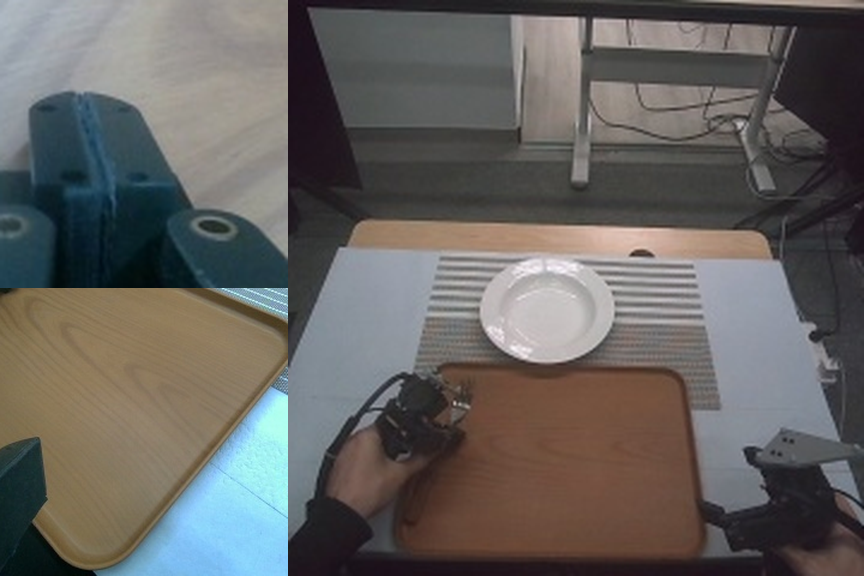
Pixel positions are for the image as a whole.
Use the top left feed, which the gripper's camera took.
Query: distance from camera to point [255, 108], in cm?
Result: 12.4 centimeters
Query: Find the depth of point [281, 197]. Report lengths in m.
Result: 0.124 meters
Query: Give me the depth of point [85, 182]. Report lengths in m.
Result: 0.081 meters
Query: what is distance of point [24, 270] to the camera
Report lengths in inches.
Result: 2.6 inches
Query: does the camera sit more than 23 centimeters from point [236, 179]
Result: No
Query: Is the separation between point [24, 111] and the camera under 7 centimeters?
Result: No
